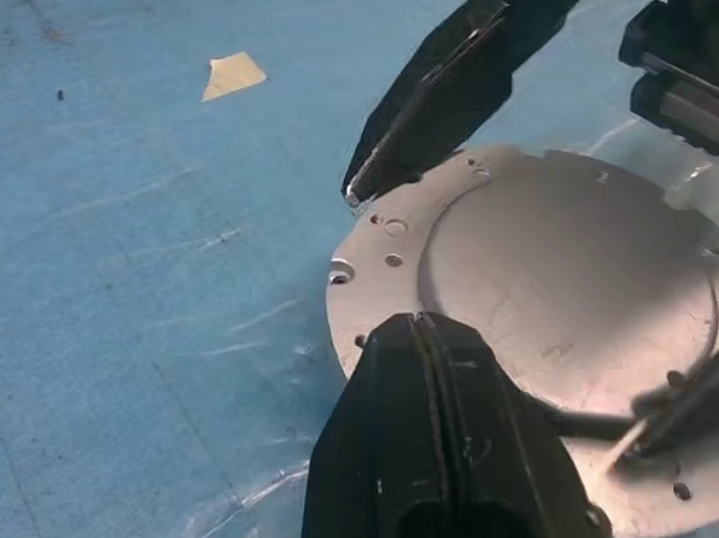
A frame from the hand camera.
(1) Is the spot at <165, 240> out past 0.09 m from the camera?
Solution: yes
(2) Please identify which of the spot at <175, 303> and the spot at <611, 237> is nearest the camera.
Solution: spot at <611, 237>
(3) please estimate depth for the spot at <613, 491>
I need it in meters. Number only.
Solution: 0.092
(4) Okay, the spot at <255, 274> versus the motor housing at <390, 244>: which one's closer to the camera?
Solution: motor housing at <390, 244>
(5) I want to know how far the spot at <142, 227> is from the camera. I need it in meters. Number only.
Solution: 0.177
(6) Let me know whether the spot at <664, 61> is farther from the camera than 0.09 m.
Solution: yes
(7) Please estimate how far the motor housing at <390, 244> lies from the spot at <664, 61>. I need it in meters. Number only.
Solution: 0.077
